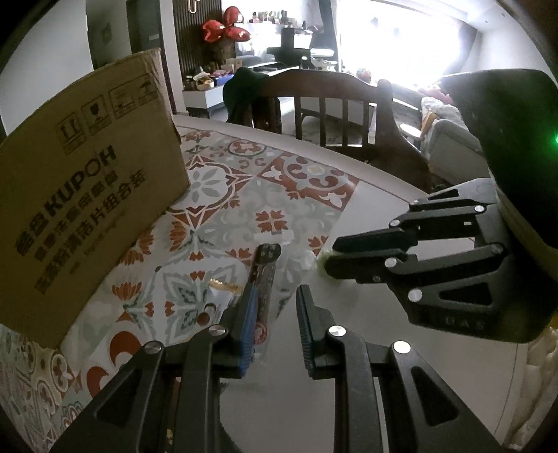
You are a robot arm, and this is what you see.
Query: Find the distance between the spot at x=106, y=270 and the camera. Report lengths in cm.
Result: Around 14.5 cm.
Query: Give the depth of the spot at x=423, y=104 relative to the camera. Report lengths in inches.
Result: Around 73.0 in.
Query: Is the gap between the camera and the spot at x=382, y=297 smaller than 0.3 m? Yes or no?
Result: Yes.
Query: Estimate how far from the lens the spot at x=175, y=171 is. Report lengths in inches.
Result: Around 7.1 in.
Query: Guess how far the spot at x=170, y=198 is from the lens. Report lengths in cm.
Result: Around 19.1 cm.
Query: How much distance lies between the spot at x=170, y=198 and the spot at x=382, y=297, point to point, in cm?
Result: Around 20.8 cm.
